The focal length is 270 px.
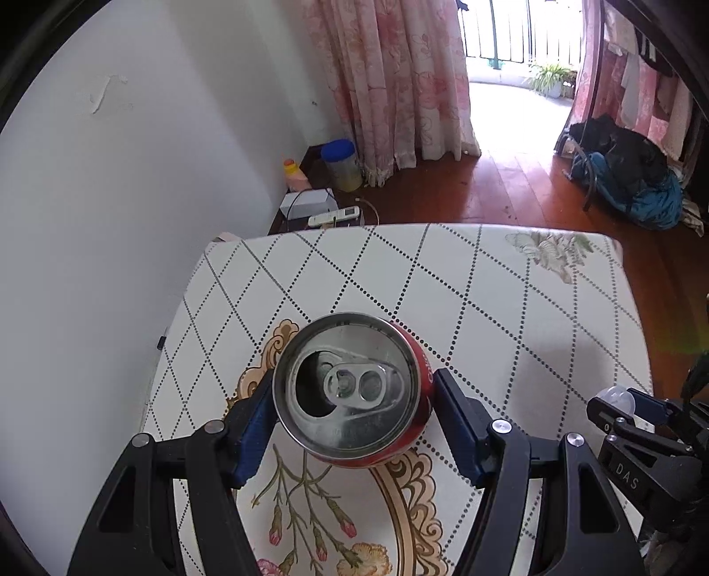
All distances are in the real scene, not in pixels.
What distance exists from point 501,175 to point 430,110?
377mm

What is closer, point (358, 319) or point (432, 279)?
point (358, 319)

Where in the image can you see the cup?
(616, 394)

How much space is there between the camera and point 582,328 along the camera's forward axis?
18.2 cm

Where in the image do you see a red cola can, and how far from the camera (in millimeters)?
(349,390), 92 millimeters

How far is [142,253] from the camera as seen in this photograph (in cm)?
40.3

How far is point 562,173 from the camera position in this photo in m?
0.836

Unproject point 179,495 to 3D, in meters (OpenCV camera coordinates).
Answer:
(-0.181, 0.198, 0.175)

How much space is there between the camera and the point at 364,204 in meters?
0.941

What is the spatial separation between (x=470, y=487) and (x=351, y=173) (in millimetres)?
991

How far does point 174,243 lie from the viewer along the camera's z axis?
19.03 inches

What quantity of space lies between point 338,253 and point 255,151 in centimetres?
69.6

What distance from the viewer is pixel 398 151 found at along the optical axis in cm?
93.3

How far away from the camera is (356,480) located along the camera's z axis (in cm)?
17.0

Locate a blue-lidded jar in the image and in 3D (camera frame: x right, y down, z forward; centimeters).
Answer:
[341, 163], at (-5.9, -48.4, 88.3)

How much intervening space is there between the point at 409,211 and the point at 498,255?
0.693 m

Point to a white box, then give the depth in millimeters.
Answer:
[307, 202], 822 millimeters

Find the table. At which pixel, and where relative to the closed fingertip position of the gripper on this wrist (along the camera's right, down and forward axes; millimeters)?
[509,310], offset (132, -25, 80)

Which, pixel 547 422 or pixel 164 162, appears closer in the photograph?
pixel 547 422

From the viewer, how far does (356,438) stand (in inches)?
3.41

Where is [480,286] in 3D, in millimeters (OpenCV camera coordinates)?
(110, -12, 228)

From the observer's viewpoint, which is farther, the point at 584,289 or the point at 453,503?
the point at 584,289
